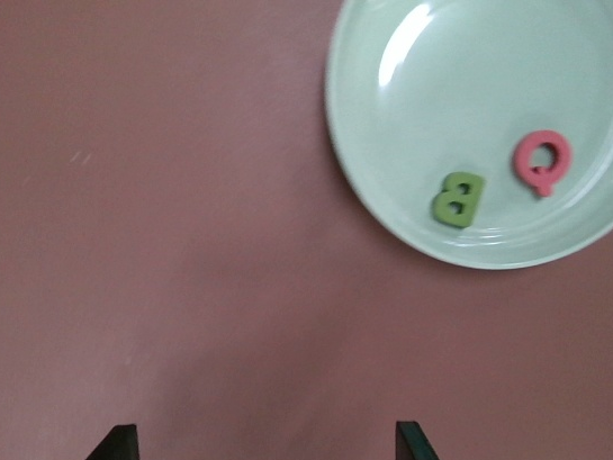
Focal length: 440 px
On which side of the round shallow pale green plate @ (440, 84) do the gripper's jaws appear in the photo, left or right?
left
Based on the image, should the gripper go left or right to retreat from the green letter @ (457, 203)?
left
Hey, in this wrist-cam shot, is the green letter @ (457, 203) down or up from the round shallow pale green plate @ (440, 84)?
down
